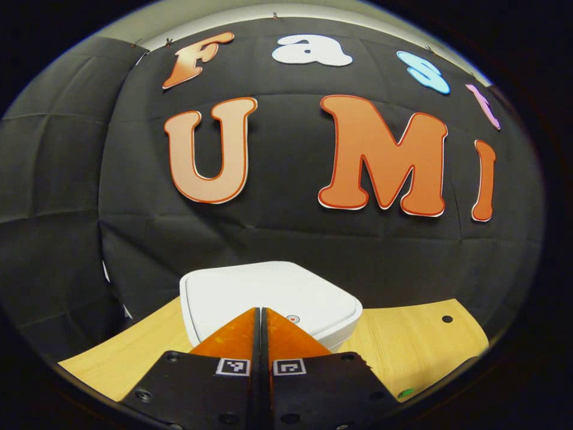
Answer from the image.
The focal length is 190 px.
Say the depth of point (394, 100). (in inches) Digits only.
13.9
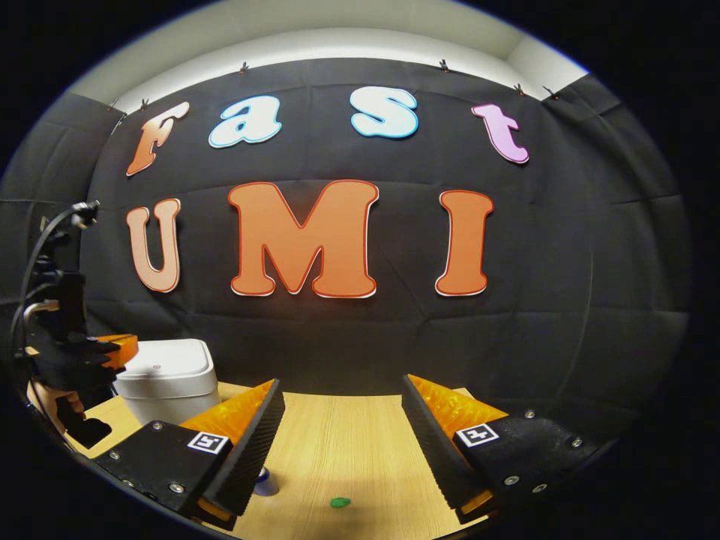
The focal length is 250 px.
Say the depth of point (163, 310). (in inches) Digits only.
22.3
